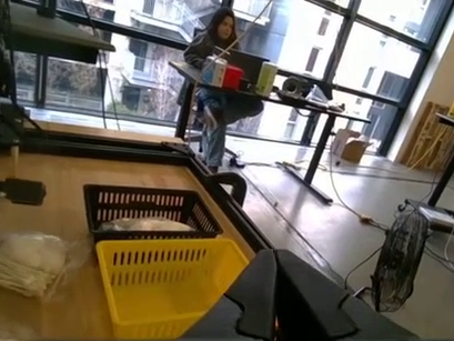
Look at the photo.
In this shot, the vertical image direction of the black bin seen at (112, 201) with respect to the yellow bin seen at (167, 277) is up.
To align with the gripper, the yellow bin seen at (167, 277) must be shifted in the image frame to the right.
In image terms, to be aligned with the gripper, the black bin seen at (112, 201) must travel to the right.
